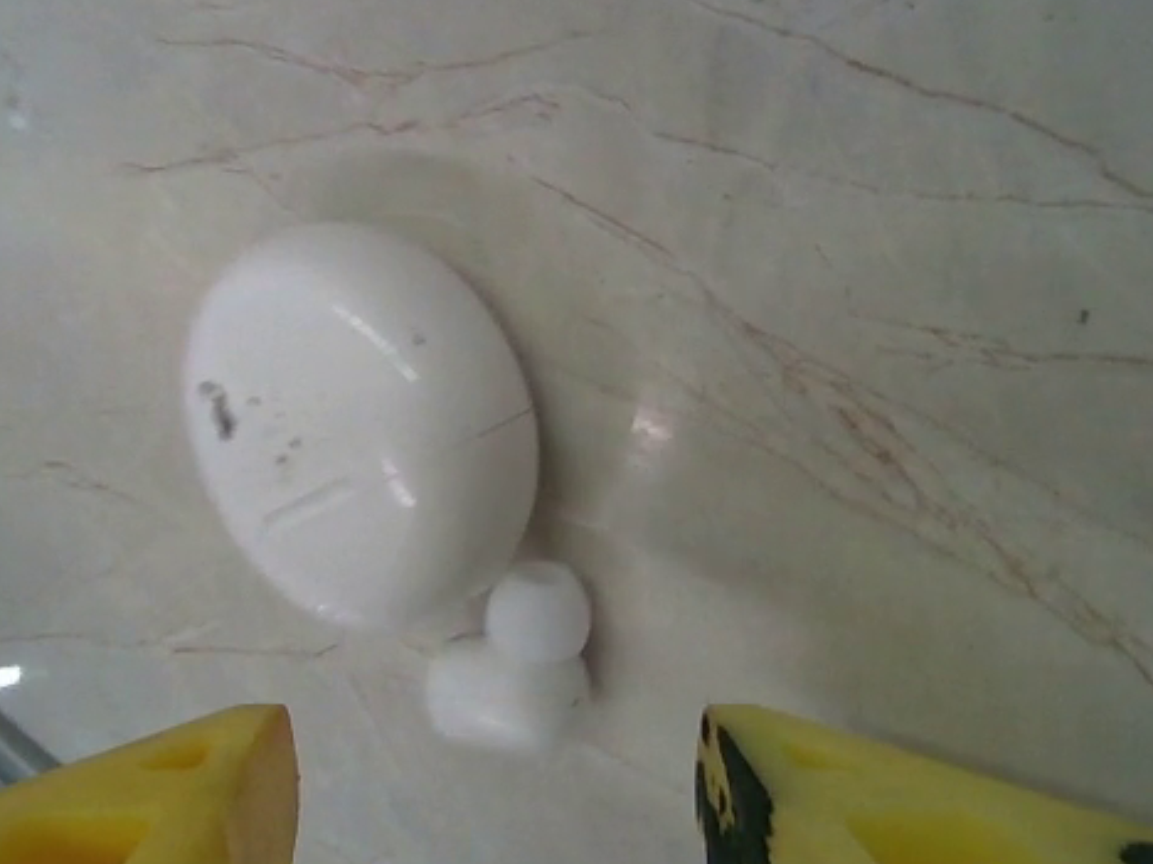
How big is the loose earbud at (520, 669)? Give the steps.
Actual span ≈ 2.4 cm
Edge pixels: (460, 740), (585, 594)
Span in the image = √((585 − 460)² + (740 − 594)²) = 192 px
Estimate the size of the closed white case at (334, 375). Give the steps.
Actual span ≈ 4.6 cm
Edge pixels: (262, 242), (457, 598)
Span in the image = √((457 − 262)² + (598 − 242)²) = 406 px
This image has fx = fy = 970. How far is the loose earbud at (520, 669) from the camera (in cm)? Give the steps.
Distance from the camera = focal length × actual span ÷ span in the image = 970 × 2.4 ÷ 192 = 12.1 cm
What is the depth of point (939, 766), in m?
0.07
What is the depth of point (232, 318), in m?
0.11
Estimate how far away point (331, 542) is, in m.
0.11
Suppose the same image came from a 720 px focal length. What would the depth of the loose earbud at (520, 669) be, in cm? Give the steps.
Distance from the camera = focal length × actual span ÷ span in the image = 720 × 2.4 ÷ 192 = 9.0 cm
